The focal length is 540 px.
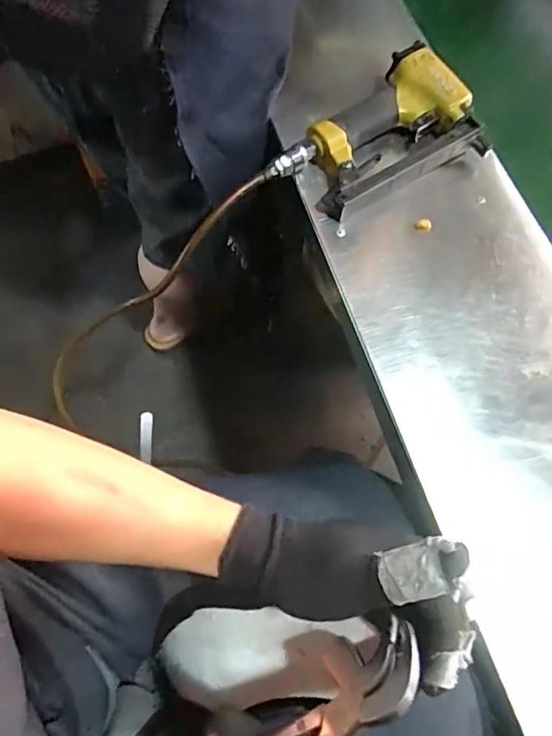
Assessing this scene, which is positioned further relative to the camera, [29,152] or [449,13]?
[29,152]

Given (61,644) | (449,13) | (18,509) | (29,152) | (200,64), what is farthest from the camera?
(29,152)

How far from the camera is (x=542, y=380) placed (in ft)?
1.579

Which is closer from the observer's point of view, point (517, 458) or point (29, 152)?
point (517, 458)

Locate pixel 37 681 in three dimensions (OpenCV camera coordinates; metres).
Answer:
(-0.180, 0.236, 0.403)

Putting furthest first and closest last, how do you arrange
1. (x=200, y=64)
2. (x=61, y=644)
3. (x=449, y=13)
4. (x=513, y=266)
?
(x=449, y=13)
(x=200, y=64)
(x=513, y=266)
(x=61, y=644)

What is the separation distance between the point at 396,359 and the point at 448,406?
6.0cm

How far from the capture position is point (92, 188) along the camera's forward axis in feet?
4.587

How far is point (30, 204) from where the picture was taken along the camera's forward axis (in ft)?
4.743

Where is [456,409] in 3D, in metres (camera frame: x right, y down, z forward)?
(0.158, 0.036, 0.469)

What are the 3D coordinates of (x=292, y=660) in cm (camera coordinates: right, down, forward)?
(1.1, 19.2, 35.1)

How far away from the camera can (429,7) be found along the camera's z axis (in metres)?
1.040

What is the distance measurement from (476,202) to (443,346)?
17.6cm

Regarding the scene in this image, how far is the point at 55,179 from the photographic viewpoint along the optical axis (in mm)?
1371

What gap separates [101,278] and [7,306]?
298mm

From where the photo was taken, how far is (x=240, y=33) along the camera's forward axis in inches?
22.07

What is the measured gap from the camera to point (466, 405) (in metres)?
0.470

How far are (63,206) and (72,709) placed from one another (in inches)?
51.74

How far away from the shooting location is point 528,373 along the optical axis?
0.483 m

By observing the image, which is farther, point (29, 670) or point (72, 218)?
point (72, 218)

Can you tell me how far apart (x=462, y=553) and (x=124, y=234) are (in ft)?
4.563

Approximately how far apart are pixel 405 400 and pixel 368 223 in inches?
7.82

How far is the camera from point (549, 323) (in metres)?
0.502
